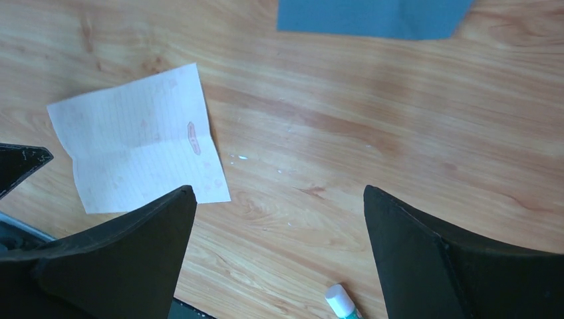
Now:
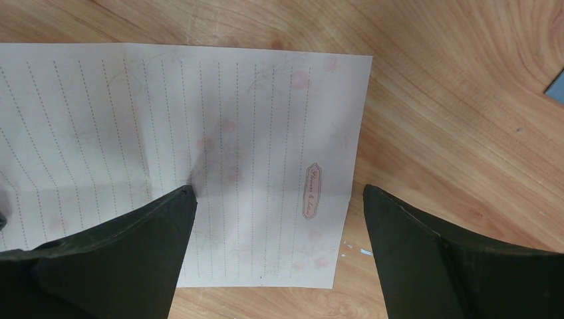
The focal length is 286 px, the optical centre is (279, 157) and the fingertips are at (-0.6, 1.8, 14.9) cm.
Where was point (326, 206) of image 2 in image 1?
[203, 144]
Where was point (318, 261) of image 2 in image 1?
[216, 182]
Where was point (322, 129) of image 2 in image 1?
[187, 102]
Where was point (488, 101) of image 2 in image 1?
[252, 45]
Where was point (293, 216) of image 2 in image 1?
[191, 155]
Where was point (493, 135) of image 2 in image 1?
[266, 62]
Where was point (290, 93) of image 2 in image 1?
[171, 90]
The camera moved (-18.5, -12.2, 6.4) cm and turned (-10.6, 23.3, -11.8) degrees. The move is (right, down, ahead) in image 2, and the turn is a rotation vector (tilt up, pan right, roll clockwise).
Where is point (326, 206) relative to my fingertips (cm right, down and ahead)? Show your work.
In image 1: (203, 144)
Lens distortion: small
Without the rotation = (203, 144) rotated by (10.6, -23.3, 11.8) degrees = (61, 46)
Parallax in x = 61 − 326 = -265 px
Pixels from centre = 61 − 279 = -218 px
Depth = (focal length × move right − pixels from centre × move ahead) / parallax = (286 × (-18.5) − (-218) × 6.4) / (-265) = (-5291 − (-1395.2)) / (-265) = -3895.8 / (-265) = 14.7 cm
Right of the camera = (x − centre x) × depth / focal length = (326 − 279) × 14.7 / 286 = 2.4 cm
Down from the camera = (y − centre y) × depth / focal length = (206 − 157) × 14.7 / 286 = 2.5 cm
From the fingertips = (right, down, depth) − fingertips = (2.4, 2.5, 14.7) − (-0.6, 1.8, 14.9) = (3.0, 0.7, -0.2) cm
Between the fingers? maybe
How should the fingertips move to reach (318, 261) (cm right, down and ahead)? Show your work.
In image 1: (216, 182)
Lens distortion: small
Without the rotation = (216, 182) rotated by (10.6, -23.3, 11.8) degrees = (74, 98)
Parallax in x = 74 − 318 = -244 px
Pixels from centre = 74 − 279 = -205 px
Depth = (focal length × move right − pixels from centre × move ahead) / parallax = (286 × (-18.5) − (-205) × 6.4) / (-244) = (-5291 − (-1312)) / (-244) = -3979 / (-244) = 16.3 cm
Right of the camera = (x − centre x) × depth / focal length = (318 − 279) × 16.3 / 286 = 2.2 cm
Down from the camera = (y − centre y) × depth / focal length = (261 − 157) × 16.3 / 286 = 5.9 cm
From the fingertips = (right, down, depth) − fingertips = (2.2, 5.9, 16.3) − (-0.6, 1.8, 14.9) = (2.8, 4.1, 1.4) cm
Between the fingers? no
